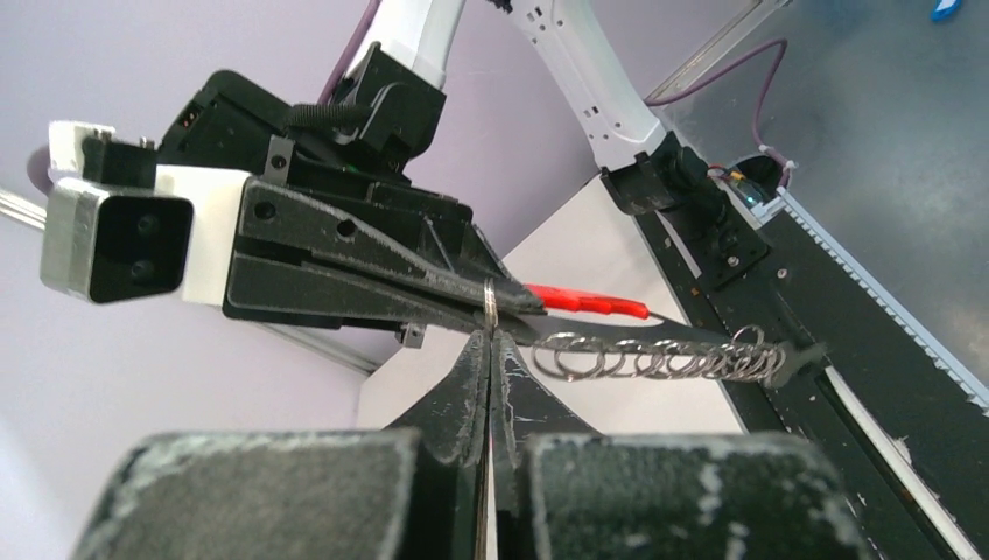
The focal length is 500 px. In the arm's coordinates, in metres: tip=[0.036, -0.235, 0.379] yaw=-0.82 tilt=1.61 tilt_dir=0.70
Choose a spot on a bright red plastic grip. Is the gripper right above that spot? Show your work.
Bright red plastic grip: pixel (568, 300)
Going straight down, the gripper lands: below the image
Error right in the image ≈ -0.017 m
Error up in the image ≈ 0.067 m
Image right, in the arm's axes = (cos(yaw), sin(yaw)) = (cos(-0.82), sin(-0.82)) = (0.682, -0.731)
Image up, in the arm's axes = (-sin(yaw), cos(yaw)) = (0.731, 0.682)
Move = error right × image right + error up × image up = -0.017 × (0.682, -0.731) + 0.067 × (0.731, 0.682) = (0.037, 0.058) m
New position = tip + move = (0.036, -0.235) + (0.037, 0.058) = (0.073, -0.177) m
Distance to move = √(0.037² + 0.058²) = 0.069 m
Lined up (within 0.02 m)? 0.069 ≥ 0.02, so no
